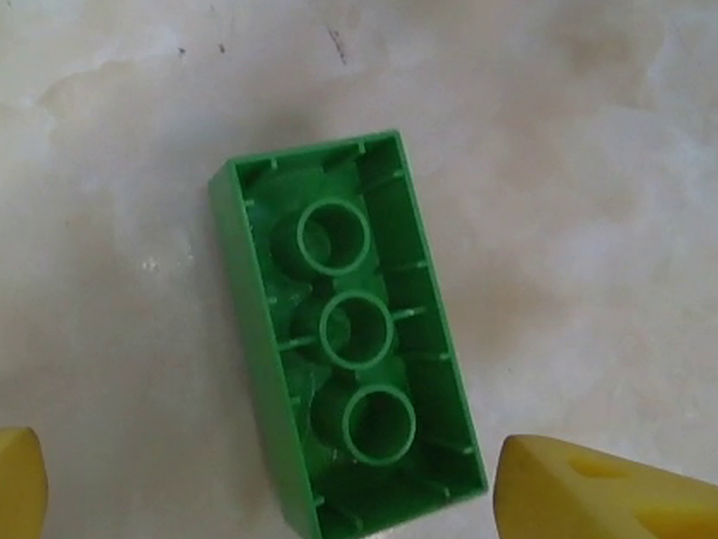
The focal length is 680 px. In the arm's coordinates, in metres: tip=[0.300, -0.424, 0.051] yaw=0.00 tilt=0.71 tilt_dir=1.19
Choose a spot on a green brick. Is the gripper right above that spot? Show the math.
Green brick: pixel (366, 428)
Going straight down, the gripper lands at: (216, 438)
Error right in the picture ≈ 0.024 m
Error up in the picture ≈ 0.003 m
Picture right, in the arm's axes = (cos(yaw), sin(yaw)) = (cos(0.00), sin(0.00)) = (1.000, 0.000)
Picture up, in the arm's axes = (-sin(yaw), cos(yaw)) = (0.000, 1.000)
Move = error right * picture right + error up * picture up = 0.024 * (1.000, 0.000) + 0.003 * (0.000, 1.000) = (0.024, 0.003) m
Goal = tip + move = (0.300, -0.424) + (0.024, 0.003) = (0.324, -0.421) m
Distance to move = sqrt(0.024^2 + 0.003^2) = 0.024 m
Lined up (within 0.02 m)? 0.024 >= 0.02, so no
